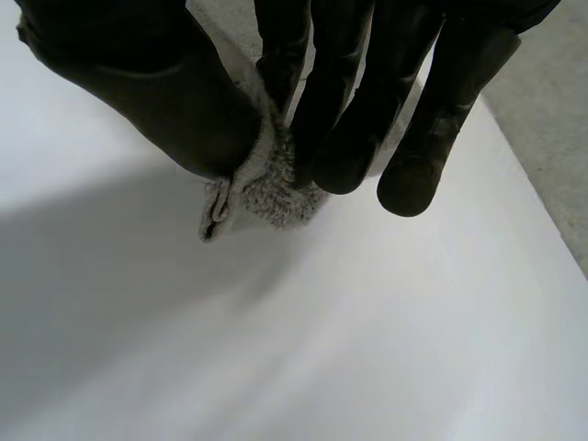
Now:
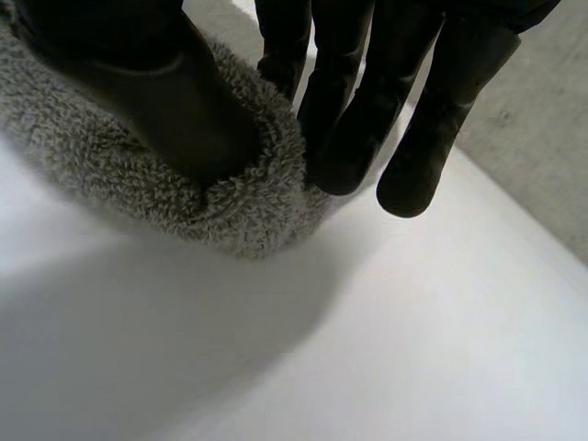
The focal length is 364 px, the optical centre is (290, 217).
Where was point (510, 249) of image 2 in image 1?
[465, 168]
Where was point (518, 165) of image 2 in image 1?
[513, 91]
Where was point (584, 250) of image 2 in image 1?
[544, 182]
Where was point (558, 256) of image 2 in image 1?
[514, 183]
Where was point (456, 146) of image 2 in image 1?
hidden
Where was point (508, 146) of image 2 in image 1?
[510, 69]
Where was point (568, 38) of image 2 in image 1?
out of view
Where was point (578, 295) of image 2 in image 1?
[513, 217]
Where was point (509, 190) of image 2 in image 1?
[498, 114]
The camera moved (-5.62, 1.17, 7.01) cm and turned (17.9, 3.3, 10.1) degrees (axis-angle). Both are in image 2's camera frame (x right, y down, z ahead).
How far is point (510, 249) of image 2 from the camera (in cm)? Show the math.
Same point in image 1: (465, 168)
Lens distortion: small
With the camera's turn undone = (465, 168) rotated by (-17.9, -3.3, -10.1) degrees = (438, 254)
Parallax in x = 438 - 510 = -72 px
Pixels from centre = 438 - 290 = 148 px
Depth = (focal length · move right - pixels from centre · move ahead) / parallax = (364 · (-5.62) - 148 · 7.01) / (-72) = (-2045.68 - 1037.48) / (-72) = -3083.16 / (-72) = 42.8 cm
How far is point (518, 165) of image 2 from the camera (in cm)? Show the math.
Same point in image 1: (513, 91)
Lens distortion: small
With the camera's turn undone = (513, 91) rotated by (-17.9, -3.3, -10.1) degrees = (458, 180)
Parallax in x = 458 - 518 = -60 px
Pixels from centre = 458 - 290 = 168 px
Depth = (focal length · move right - pixels from centre · move ahead) / parallax = (364 · (-5.62) - 168 · 7.01) / (-60) = (-2045.68 - 1177.68) / (-60) = -3223.36 / (-60) = 53.7 cm
